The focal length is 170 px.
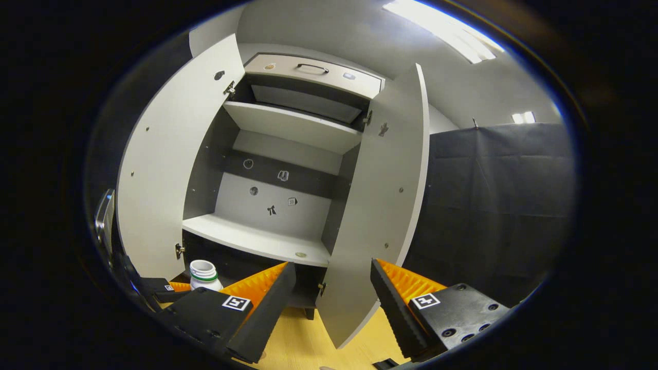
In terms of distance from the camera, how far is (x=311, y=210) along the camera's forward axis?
26.29 inches

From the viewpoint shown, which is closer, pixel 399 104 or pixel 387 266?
pixel 387 266

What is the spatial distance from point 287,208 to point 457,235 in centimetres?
98.5

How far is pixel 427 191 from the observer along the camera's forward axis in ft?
3.50

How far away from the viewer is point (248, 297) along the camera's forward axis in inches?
2.92

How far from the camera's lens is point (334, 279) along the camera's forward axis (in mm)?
371

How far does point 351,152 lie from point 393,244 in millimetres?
447

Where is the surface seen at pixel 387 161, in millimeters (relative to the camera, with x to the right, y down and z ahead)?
(115, -63, 308)

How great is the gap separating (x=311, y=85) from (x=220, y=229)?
24.32 inches

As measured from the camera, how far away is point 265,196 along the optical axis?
0.62 meters

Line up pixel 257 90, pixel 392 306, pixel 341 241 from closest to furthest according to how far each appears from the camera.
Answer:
pixel 392 306 → pixel 341 241 → pixel 257 90

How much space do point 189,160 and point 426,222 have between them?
130.8 cm

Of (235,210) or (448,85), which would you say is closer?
(235,210)

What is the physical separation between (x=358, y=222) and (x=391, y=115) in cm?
29.3

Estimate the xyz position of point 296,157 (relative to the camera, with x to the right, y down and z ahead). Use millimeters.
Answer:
(-137, -146, 653)

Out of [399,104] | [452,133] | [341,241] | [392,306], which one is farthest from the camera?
[452,133]

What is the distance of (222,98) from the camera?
0.35m

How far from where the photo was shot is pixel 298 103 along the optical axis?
2.035ft

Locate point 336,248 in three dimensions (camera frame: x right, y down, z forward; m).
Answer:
(0.018, 0.189, 0.432)

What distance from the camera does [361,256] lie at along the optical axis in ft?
0.98

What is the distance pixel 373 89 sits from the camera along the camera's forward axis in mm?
485

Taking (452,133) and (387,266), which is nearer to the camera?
(387,266)

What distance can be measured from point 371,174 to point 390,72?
254.0cm
